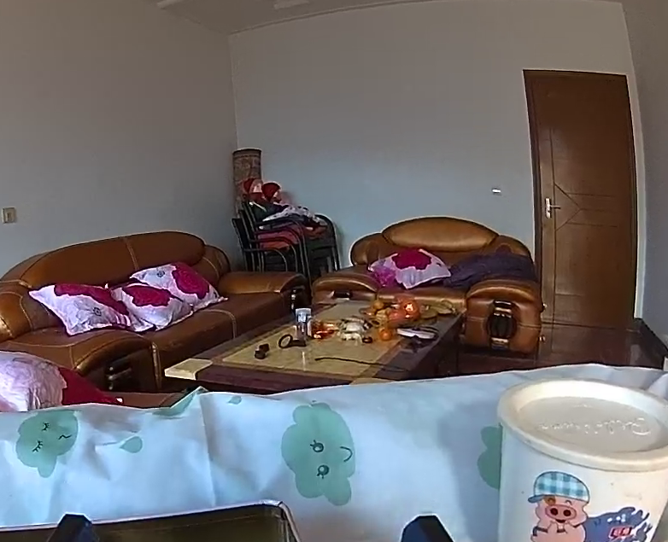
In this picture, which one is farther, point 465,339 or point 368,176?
point 368,176

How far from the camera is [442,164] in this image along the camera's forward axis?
14.059 ft

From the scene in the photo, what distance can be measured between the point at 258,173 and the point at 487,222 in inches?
81.58

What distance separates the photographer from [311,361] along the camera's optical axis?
172.1 cm

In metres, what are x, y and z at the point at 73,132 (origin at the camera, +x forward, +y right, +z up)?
(3.000, -1.605, 0.963)

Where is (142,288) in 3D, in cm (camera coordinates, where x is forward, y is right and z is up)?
(273.1, -103.8, -7.7)

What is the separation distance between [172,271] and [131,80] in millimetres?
1588

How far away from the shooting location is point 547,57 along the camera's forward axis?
3.92 metres

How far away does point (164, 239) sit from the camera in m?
3.47

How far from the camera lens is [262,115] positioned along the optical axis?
472.1 cm

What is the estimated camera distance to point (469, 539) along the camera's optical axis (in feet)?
0.87

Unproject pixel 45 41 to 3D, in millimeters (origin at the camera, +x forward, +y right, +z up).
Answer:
(2764, -1711, 1576)

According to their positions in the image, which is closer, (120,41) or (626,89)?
(120,41)

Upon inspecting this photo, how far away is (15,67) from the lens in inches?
100.73

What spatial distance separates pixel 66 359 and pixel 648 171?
13.922ft

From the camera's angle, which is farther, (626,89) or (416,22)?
(416,22)

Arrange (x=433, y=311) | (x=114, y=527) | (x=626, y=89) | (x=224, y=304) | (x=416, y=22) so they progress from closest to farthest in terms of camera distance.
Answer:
1. (x=114, y=527)
2. (x=433, y=311)
3. (x=224, y=304)
4. (x=626, y=89)
5. (x=416, y=22)

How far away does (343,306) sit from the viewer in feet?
8.49

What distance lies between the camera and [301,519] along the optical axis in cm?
27.6

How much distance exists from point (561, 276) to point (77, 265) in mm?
3599

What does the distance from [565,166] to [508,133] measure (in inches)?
21.08

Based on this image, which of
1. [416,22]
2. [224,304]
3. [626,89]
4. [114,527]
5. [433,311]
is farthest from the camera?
[416,22]

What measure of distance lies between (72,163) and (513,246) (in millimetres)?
3095
